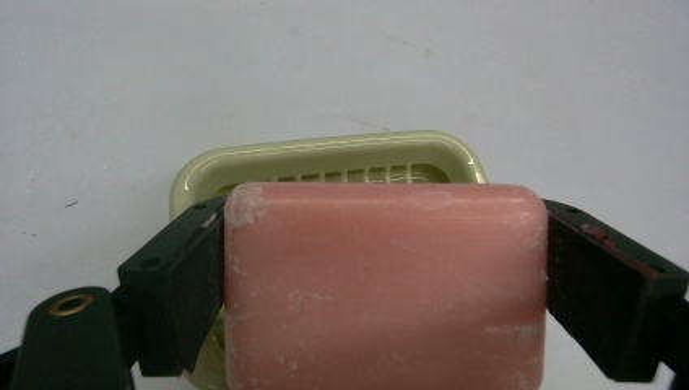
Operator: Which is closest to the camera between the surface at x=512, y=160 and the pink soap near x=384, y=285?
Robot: the pink soap near x=384, y=285
